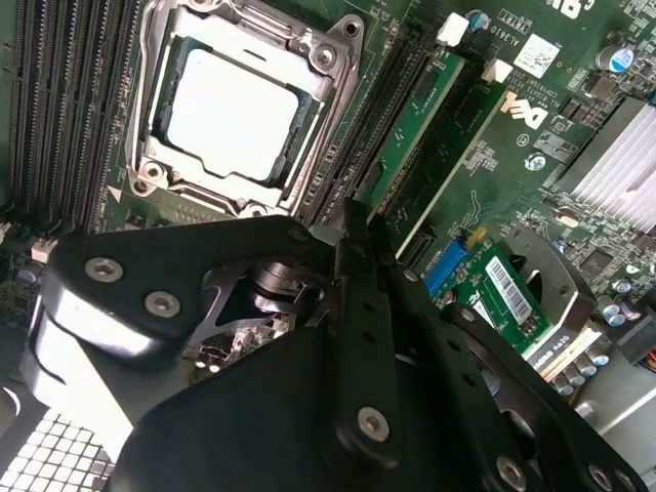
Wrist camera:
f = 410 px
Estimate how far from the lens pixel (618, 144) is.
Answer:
It's about 15.5 cm away.
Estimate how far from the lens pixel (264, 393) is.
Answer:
It's about 7.1 cm away.
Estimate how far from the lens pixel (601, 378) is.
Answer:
It's about 23.0 cm away.
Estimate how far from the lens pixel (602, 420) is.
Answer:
It's about 22.3 cm away.
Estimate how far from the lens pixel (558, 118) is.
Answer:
It's about 16.2 cm away.
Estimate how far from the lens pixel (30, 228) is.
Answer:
It's about 18.0 cm away.
